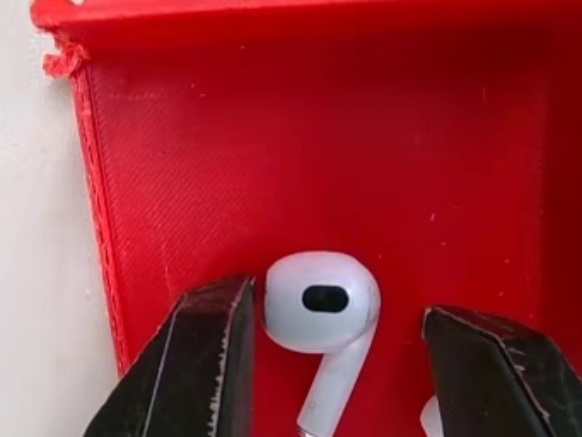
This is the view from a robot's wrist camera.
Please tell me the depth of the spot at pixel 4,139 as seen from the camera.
I'd say 3.9 in.
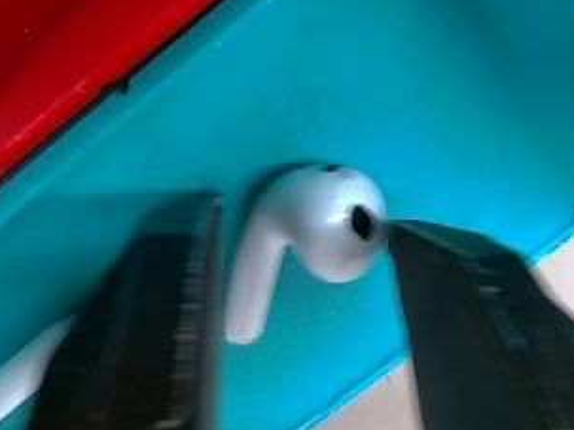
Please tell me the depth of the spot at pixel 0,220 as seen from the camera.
I'd say 2.9 in.
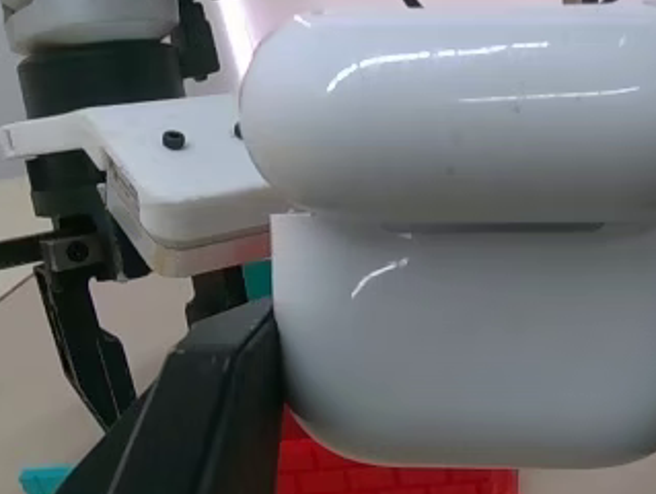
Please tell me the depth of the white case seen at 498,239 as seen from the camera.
I'd say 3.3 in.
